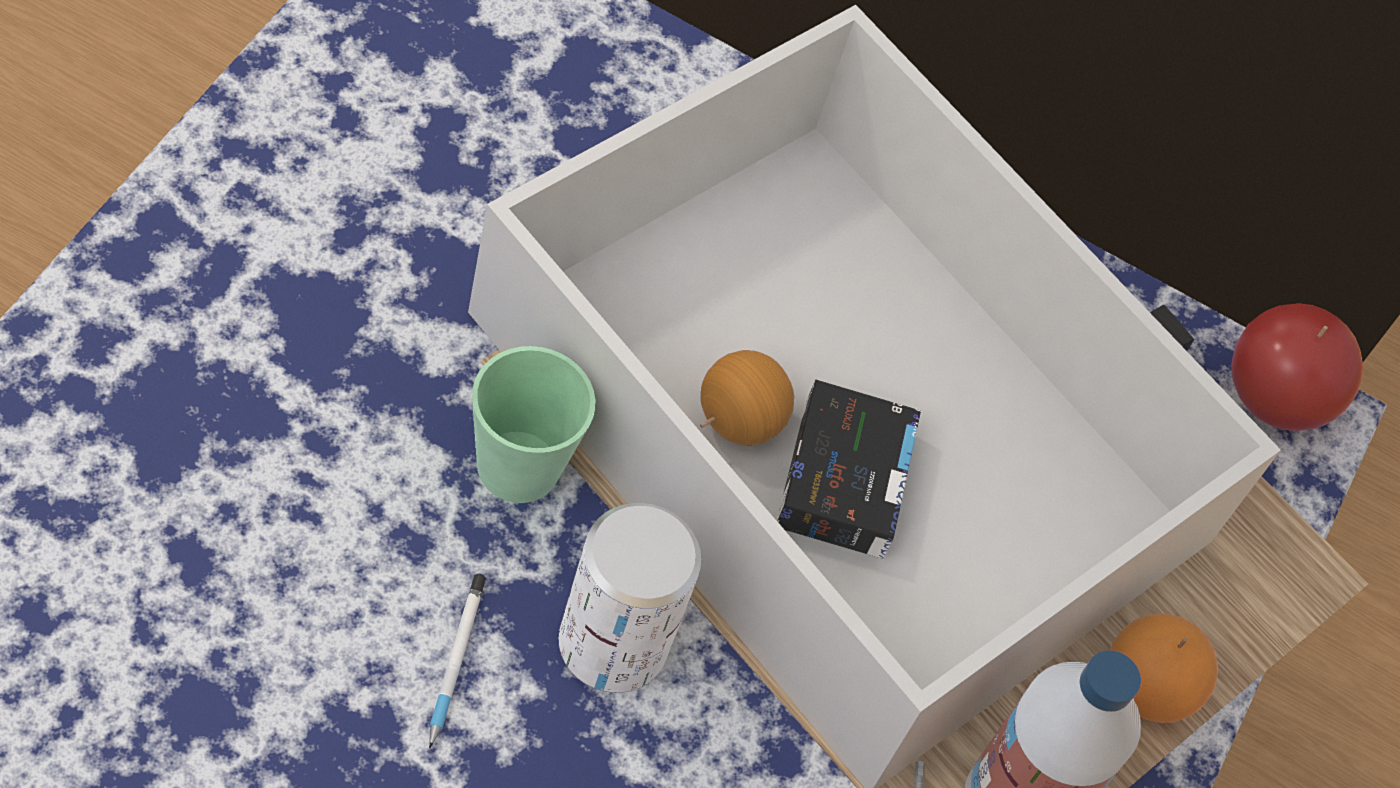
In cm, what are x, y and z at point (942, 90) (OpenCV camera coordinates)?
(20.0, -25.1, 202.6)

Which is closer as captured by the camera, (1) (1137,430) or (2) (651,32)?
(1) (1137,430)

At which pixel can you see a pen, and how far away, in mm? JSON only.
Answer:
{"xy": [456, 657], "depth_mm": 1439}

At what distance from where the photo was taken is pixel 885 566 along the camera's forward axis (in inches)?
60.02

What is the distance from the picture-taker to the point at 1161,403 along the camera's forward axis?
1535 millimetres

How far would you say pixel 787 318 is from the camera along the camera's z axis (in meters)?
1.608

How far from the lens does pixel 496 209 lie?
1469mm

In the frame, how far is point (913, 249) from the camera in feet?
5.430

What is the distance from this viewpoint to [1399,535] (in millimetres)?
2361

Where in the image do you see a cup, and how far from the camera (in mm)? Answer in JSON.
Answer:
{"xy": [530, 416], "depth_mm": 1517}

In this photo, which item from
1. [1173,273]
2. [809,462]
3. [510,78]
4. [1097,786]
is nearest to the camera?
[1097,786]

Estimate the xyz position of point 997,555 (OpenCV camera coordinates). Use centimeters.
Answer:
(18.7, 10.2, 154.3)

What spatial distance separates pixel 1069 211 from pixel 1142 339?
0.554 metres

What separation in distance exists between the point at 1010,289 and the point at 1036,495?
138 millimetres

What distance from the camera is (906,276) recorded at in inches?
64.67

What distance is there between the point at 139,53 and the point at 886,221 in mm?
1016

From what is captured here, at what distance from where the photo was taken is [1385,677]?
2276 millimetres

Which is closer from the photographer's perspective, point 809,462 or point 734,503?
point 734,503

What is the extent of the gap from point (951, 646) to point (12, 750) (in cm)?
55.6
